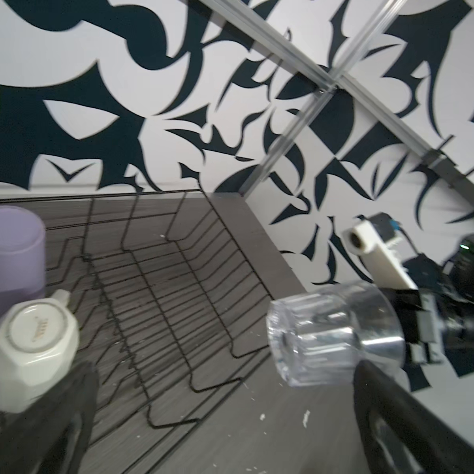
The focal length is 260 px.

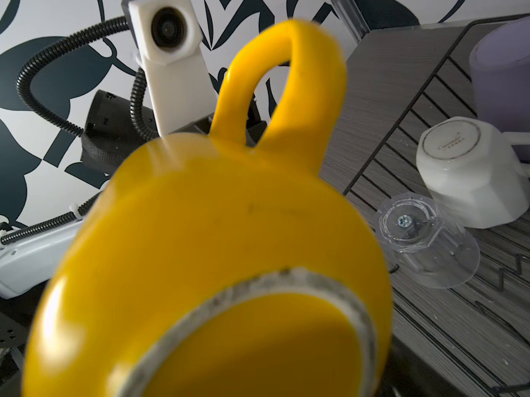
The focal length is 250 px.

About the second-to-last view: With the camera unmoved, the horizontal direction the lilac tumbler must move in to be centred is right.
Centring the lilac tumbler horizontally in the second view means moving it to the left.
